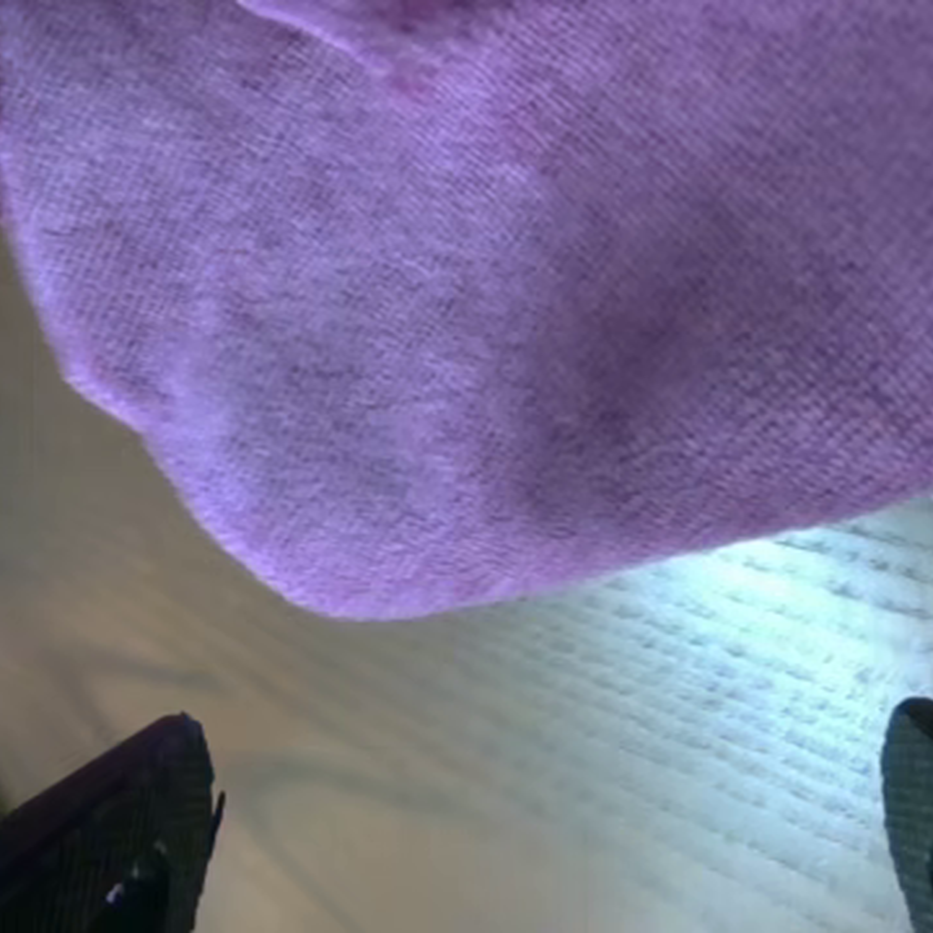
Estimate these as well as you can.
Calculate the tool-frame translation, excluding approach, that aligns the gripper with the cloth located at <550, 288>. 0.3 centimeters to the right, then 4.5 centimeters up
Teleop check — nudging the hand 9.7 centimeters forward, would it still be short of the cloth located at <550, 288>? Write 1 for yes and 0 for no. 0
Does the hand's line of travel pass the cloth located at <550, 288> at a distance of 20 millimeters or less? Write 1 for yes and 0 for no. 0
